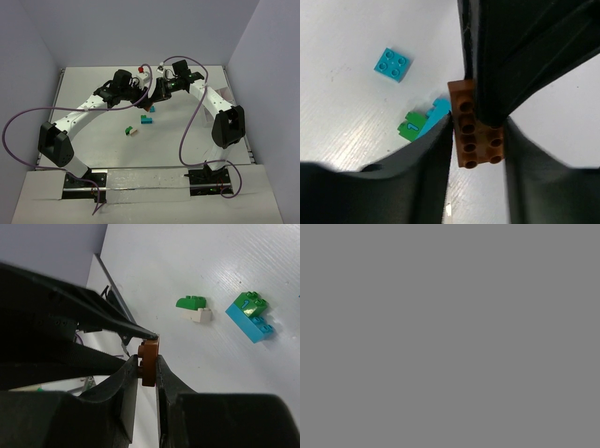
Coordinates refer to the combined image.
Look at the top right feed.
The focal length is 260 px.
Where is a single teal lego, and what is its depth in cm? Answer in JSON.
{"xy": [391, 64], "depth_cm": 31.2}
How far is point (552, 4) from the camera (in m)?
0.103
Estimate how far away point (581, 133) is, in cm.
39.8
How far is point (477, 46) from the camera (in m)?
0.104
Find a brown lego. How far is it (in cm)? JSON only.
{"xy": [476, 140], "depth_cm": 14.8}
